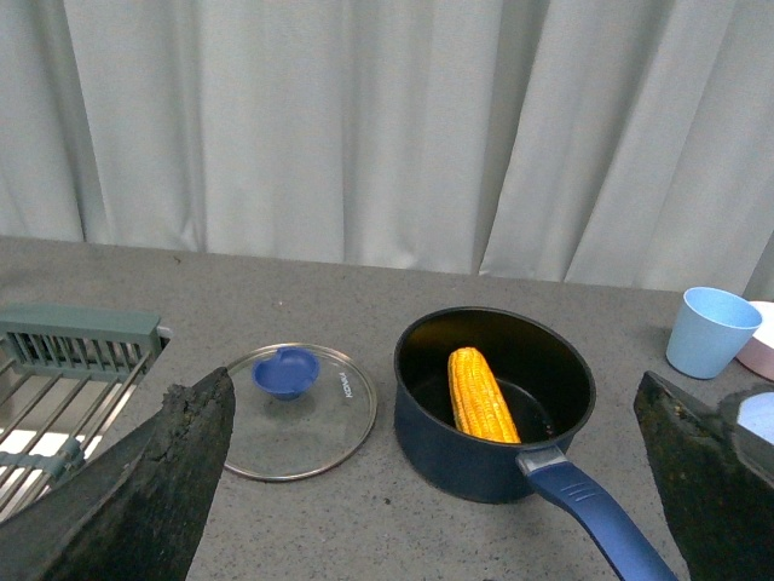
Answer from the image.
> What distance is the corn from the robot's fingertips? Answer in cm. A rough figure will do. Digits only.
31
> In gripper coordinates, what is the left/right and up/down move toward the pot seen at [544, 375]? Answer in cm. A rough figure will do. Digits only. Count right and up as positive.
[15, -24]
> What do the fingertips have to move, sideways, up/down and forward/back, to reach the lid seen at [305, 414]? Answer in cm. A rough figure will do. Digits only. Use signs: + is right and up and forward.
[-9, -27, 27]
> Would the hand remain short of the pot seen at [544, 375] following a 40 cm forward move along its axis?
No
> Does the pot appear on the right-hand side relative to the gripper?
Yes
